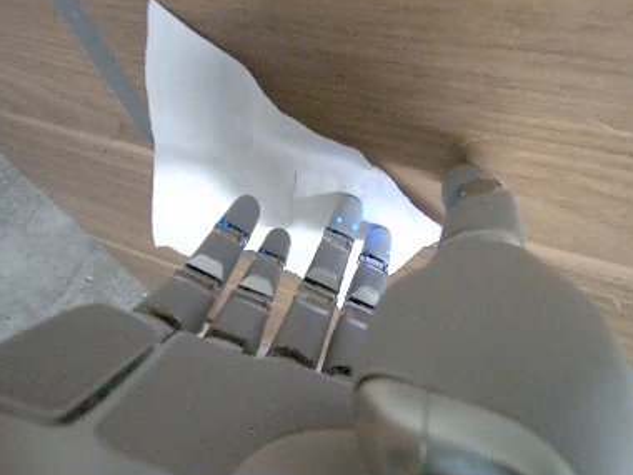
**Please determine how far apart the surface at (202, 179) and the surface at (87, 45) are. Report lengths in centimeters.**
7.1

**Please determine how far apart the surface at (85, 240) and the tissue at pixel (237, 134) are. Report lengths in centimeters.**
35.1

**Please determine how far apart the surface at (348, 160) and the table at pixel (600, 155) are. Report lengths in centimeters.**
8.5

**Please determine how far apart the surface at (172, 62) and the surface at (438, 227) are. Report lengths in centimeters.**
12.4

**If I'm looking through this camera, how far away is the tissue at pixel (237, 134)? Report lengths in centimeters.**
15.6

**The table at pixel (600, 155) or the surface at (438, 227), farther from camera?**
surface at (438, 227)

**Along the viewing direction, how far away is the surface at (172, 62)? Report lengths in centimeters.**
15.9

